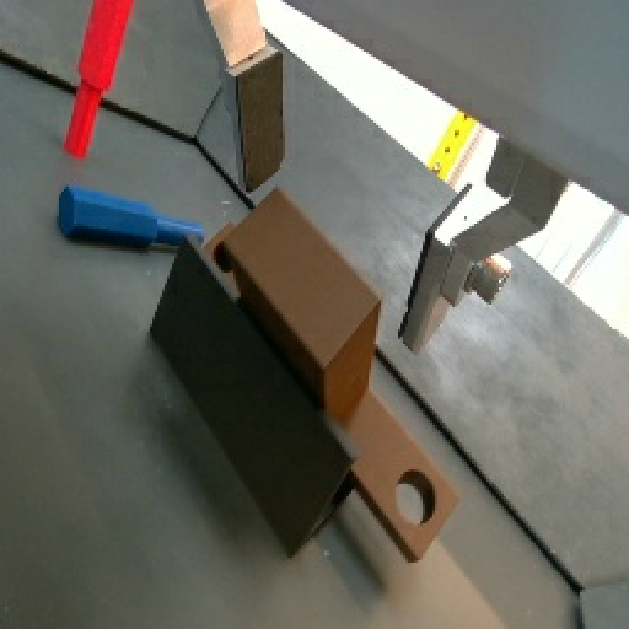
Could you estimate how far pixel x=168, y=187 is from the camera? I need it in mm. Tell me briefly.
367 millimetres or so.
closer one? pixel x=143, y=210 / pixel x=276, y=598
Answer in a sentence.
That would be pixel x=276, y=598.
Need the closer of pixel x=386, y=200 and pixel x=423, y=114 to the camera. Answer in a sentence.
Pixel x=386, y=200 sits closer.
How much distance separates the camera from pixel x=212, y=369? I need it in mm. Tell me briefly.
Roughly 189 millimetres from the viewpoint.
How far from the camera would you say pixel x=121, y=423 is? I need it in mm. Answer in a sentence.
That's 163 millimetres.
Please estimate how far pixel x=143, y=210 lies from pixel x=423, y=114. I need it in mm. Tell me briefly.
Approximately 457 millimetres.
Checking: how far is pixel x=212, y=369 from pixel x=121, y=423? I need it in mm. Tell me briefly.
roughly 44 millimetres
